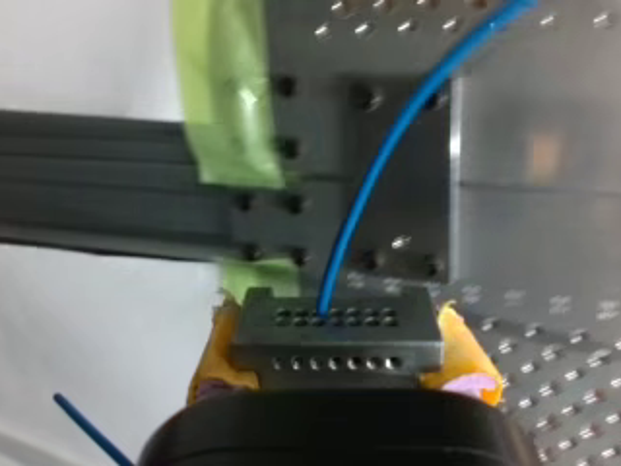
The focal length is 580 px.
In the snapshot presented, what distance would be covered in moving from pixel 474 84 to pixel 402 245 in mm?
82

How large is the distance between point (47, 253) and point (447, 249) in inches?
10.48

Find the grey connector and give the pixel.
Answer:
(336, 336)

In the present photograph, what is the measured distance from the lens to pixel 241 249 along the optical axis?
0.33 meters

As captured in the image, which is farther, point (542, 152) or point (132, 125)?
point (132, 125)

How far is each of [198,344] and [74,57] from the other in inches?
7.13

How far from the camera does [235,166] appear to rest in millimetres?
313

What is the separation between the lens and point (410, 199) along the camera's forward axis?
0.28 m

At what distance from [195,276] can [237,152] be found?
0.09 m

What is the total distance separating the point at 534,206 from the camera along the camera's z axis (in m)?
0.26

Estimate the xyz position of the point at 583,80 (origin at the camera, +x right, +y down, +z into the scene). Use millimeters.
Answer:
(112, -62, 239)

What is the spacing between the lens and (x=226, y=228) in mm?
334

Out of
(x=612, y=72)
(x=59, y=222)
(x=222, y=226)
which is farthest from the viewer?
(x=59, y=222)

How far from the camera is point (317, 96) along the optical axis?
11.23 inches

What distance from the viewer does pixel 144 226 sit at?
0.36m

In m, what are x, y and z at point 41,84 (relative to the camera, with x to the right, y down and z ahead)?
(-0.157, -0.087, 0.350)

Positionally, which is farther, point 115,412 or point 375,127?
point 115,412

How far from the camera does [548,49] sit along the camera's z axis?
24.1cm
